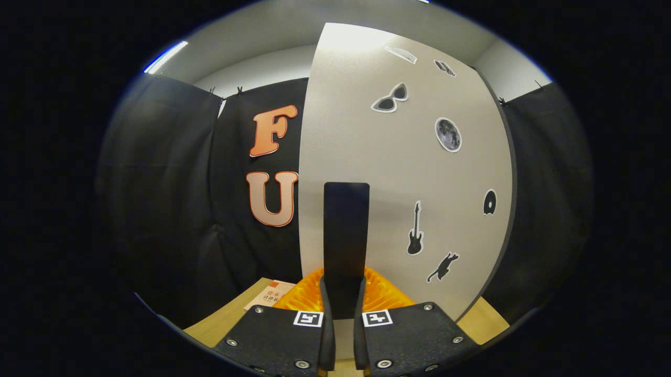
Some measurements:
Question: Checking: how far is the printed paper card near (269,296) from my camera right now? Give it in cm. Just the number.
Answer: 46.1

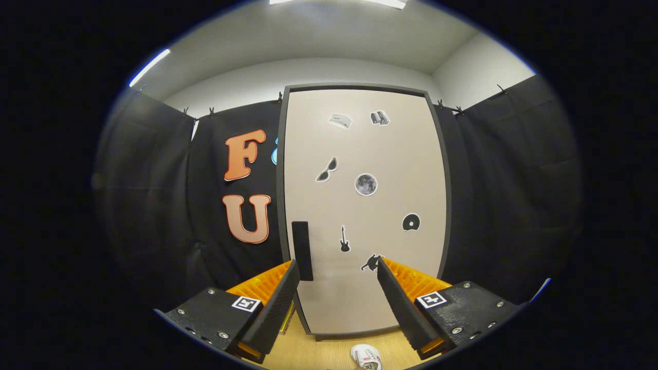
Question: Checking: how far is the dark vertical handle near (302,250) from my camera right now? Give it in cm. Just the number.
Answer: 29.2

